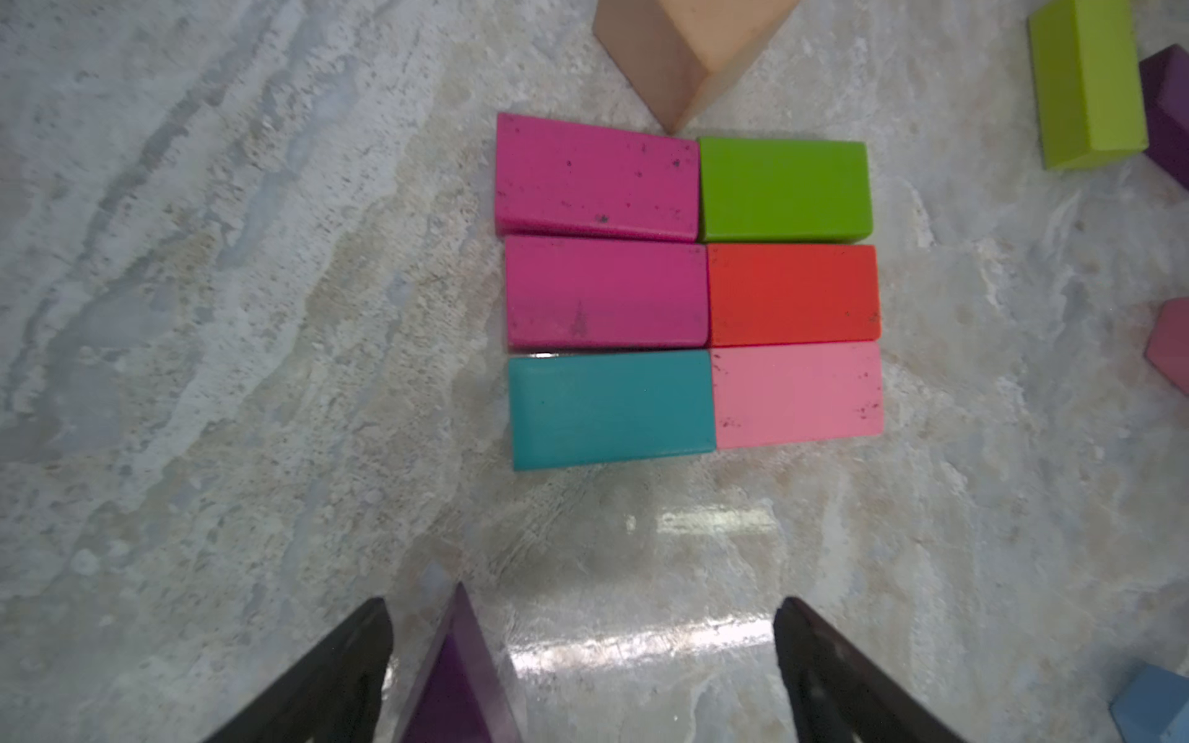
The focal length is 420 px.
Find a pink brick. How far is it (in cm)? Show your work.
Pixel: (588, 181)
Edges: (496, 173), (698, 181)
Span in the image = sqrt((698 - 496)^2 + (181 - 173)^2) = 202 px
Physical span: about 6.0 cm
Distance = focal length * physical span / span in the image = 420 * 6.0 / 202 = 12.5 cm
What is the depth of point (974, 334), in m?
0.163
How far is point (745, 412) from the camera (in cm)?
12.7
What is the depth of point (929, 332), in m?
0.159
